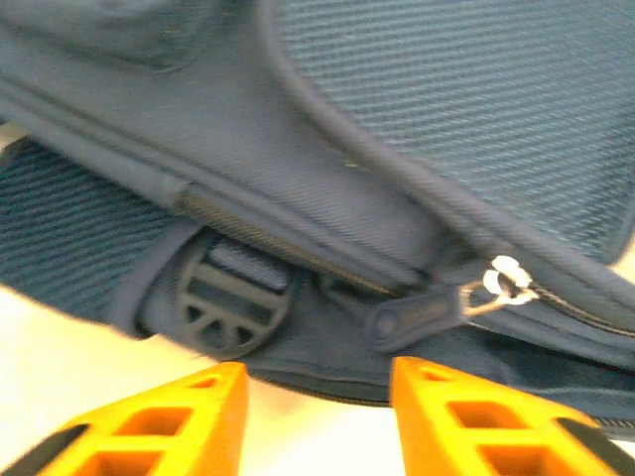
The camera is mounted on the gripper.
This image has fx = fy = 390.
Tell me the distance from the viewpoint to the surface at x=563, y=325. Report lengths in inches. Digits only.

3.9

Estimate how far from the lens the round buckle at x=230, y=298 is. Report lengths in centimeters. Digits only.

11.3

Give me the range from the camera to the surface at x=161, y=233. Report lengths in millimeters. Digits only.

115

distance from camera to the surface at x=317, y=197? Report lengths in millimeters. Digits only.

98

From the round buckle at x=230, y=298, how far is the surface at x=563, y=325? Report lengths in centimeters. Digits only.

8.9

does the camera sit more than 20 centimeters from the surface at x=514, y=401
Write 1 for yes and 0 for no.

0

